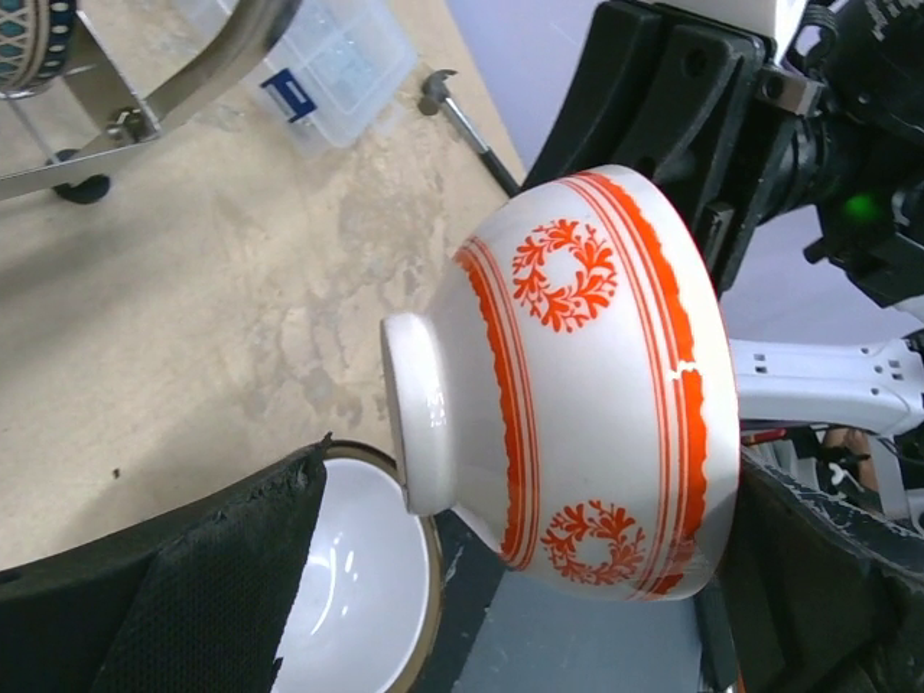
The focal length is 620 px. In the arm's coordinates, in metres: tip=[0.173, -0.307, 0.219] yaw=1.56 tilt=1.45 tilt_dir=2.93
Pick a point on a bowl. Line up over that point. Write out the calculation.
Bowl: at (559, 368)
Where the gripper would land: (82, 549)
Gap right in the picture ~ -0.029 m (measured parallel to the ground, though from here the point appears right of the landing spot)
Gap up in the picture ~ 0.003 m
Picture right, in the arm's axes = (cos(yaw), sin(yaw)) = (cos(1.56), sin(1.56)) = (0.011, 1.000)
Picture up, in the arm's axes = (-sin(yaw), cos(yaw)) = (-1.000, 0.011)
Move = gap right * picture right + gap up * picture up = -0.029 * (0.011, 1.000) + 0.003 * (-1.000, 0.011) = (-0.003, -0.029) m
New position = tip + move = (0.173, -0.307) + (-0.003, -0.029) = (0.170, -0.336) m
Distance to move = sqrt((-0.003)**2 + (-0.029)**2) = 0.029 m
Lined up already (within 0.02 m)? 0.029 >= 0.02, so no
